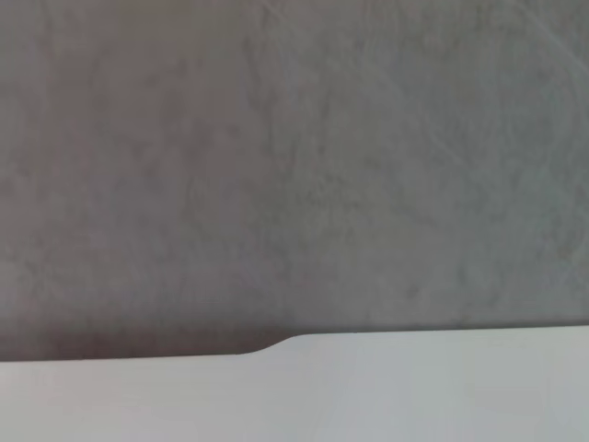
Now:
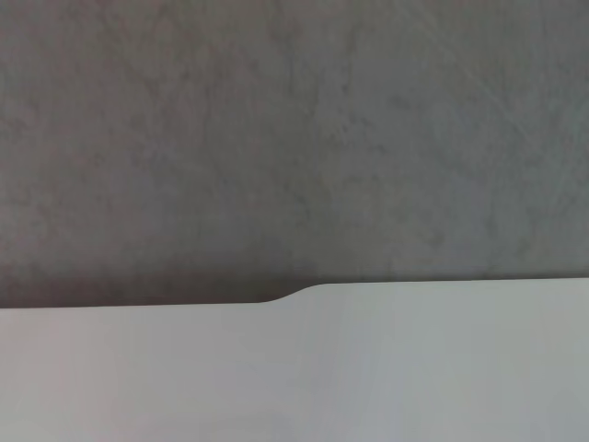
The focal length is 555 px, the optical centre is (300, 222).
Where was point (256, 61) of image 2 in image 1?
[237, 126]
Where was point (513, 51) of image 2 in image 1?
[473, 117]
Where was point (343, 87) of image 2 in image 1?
[318, 149]
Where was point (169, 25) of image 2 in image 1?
[157, 94]
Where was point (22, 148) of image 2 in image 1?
[15, 206]
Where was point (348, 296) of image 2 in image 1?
[327, 347]
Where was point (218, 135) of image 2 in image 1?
[202, 193]
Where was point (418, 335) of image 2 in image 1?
[394, 385]
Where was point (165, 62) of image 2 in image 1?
[152, 127]
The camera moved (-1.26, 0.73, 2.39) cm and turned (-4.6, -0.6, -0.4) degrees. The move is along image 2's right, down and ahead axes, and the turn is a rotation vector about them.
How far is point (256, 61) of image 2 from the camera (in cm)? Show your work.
Match in image 1: (237, 126)
Lens distortion: small
Without the rotation = (237, 126) rotated by (4.6, 0.6, 0.4) degrees = (243, 79)
Parallax in y = 79 - 61 = 18 px
Pixels from centre = 79 - 222 = -143 px
Depth = (focal length * move down - pixels from centre * move ahead) / parallax = (555 * 0.73 - (-143) * 2.39) / 18 = (405.15 - (-341.77)) / 18 = 746.92 / 18 = 41.5 cm
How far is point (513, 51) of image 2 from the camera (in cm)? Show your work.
Match in image 1: (473, 117)
Lens distortion: small
Without the rotation = (473, 117) rotated by (4.6, 0.6, 0.4) degrees = (484, 71)
Parallax in x = 484 - 513 = -29 px
Pixels from centre = 484 - 300 = 184 px
Depth = (focal length * move right - pixels from centre * move ahead) / parallax = (555 * (-1.26) - 184 * 2.39) / (-29) = (-699.3 - 439.76) / (-29) = -1139.06 / (-29) = 39.3 cm
